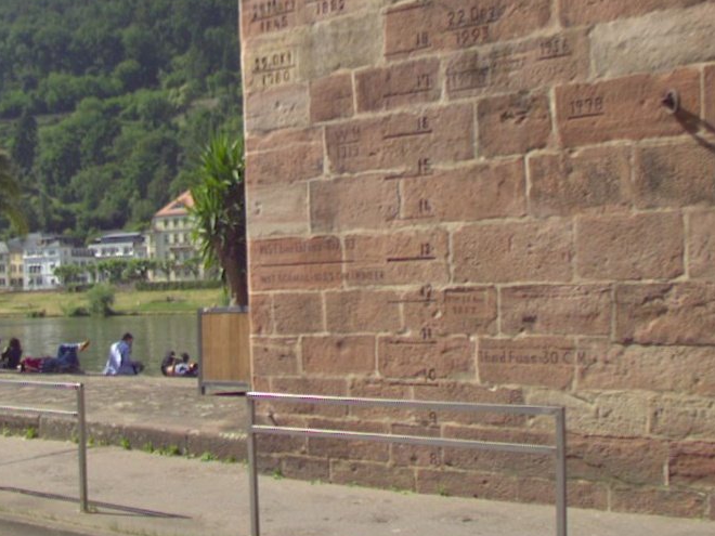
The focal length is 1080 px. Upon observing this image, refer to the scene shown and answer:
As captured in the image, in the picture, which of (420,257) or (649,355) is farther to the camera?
(420,257)

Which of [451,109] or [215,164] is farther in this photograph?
[215,164]

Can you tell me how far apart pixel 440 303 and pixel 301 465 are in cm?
173

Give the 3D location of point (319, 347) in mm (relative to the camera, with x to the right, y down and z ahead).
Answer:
(-322, 606, 8563)

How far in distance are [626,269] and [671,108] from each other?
3.29 feet

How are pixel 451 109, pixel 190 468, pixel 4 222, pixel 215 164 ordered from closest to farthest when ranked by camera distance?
pixel 451 109 < pixel 190 468 < pixel 215 164 < pixel 4 222

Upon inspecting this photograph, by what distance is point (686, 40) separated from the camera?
23.6 feet

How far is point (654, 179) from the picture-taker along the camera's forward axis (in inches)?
285

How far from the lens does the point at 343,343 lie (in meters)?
8.44

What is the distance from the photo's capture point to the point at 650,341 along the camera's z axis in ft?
23.9

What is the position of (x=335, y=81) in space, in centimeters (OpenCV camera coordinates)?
(-20, -140, 852)

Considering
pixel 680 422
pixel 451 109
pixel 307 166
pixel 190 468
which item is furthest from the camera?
pixel 190 468

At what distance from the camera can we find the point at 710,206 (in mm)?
7047

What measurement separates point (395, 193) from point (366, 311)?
35.0 inches

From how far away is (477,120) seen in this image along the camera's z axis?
789 centimetres

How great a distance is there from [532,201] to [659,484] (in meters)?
1.96

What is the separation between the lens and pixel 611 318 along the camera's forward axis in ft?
24.4

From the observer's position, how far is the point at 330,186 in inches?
336

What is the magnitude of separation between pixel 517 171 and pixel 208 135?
5.74 metres

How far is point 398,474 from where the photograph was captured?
26.7 ft

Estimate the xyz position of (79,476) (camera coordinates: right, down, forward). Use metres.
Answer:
(-2.42, 1.77, 9.14)

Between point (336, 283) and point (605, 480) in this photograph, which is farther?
point (336, 283)

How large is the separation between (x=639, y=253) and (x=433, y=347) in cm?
158
